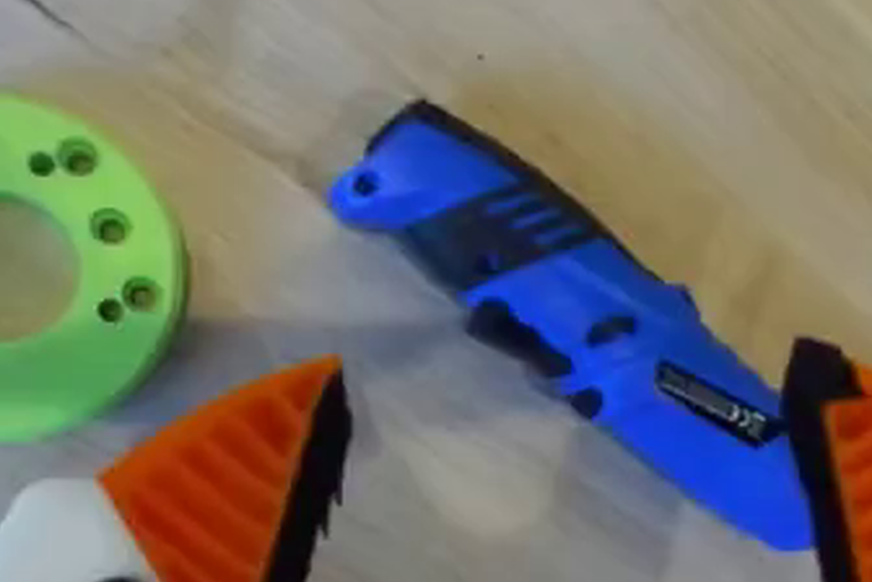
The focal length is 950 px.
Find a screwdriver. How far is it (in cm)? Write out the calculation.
Position in the image: (569, 320)
Edge pixels: (551, 387), (647, 271)
Size in the image = sqrt((647 - 551)^2 + (387 - 271)^2) = 151 px
True size ≈ 4.7 cm
Distance from the camera = focal length * true size / size in the image = 950 * 4.7 / 151 = 29.6 cm
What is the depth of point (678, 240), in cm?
34.9
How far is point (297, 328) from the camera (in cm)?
29.1
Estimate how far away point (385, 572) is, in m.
0.299
